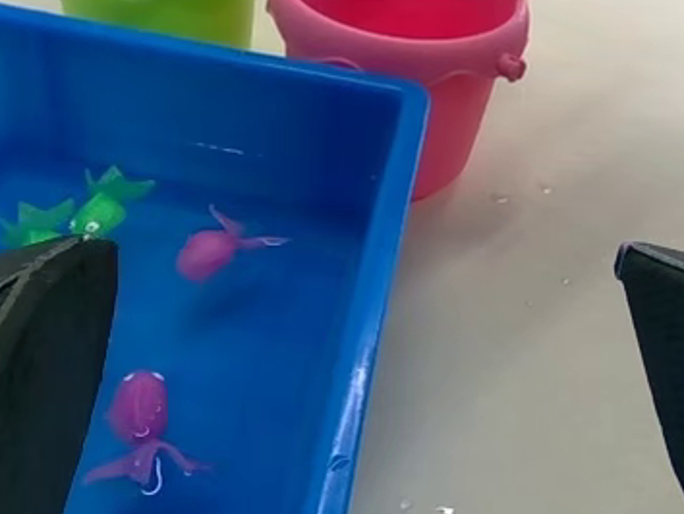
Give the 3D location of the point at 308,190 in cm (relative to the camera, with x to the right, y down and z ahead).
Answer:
(-1.4, -2.8, 31.7)

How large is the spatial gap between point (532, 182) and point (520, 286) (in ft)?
0.270

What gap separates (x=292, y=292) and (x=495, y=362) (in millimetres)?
83

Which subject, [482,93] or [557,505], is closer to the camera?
[557,505]

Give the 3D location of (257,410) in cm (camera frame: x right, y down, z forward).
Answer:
(-2.8, 5.1, 25.5)

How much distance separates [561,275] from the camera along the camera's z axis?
1.110ft

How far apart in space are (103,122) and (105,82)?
1.8 centimetres

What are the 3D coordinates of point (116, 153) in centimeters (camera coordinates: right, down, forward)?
(-9.7, -4.4, 32.5)

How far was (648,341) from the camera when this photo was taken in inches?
3.55

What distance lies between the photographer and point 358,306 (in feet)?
0.691

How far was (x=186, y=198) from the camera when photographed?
324 mm

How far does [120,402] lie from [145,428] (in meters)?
0.011

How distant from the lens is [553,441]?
0.892 feet

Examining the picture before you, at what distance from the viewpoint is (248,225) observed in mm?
317

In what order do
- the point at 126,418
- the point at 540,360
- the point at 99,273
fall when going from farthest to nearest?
the point at 540,360 > the point at 126,418 > the point at 99,273

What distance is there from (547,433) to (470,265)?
3.45 inches

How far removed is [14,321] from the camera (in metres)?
0.067

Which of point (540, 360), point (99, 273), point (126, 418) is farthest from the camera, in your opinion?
point (540, 360)

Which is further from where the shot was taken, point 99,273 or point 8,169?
point 8,169

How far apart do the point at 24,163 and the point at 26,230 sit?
41 millimetres

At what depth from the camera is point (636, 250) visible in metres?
0.092

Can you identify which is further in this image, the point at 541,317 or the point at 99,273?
the point at 541,317

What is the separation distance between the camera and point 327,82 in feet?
0.966
